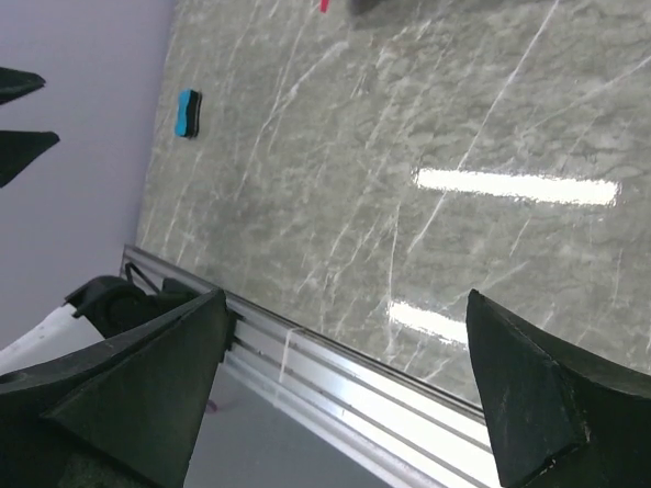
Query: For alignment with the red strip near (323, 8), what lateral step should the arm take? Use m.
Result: Left by 0.036 metres
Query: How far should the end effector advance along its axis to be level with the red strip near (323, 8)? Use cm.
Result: Around 38.6 centimetres
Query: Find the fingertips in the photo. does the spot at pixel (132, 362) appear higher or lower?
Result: Lower
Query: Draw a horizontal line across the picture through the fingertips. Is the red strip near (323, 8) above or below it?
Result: Above
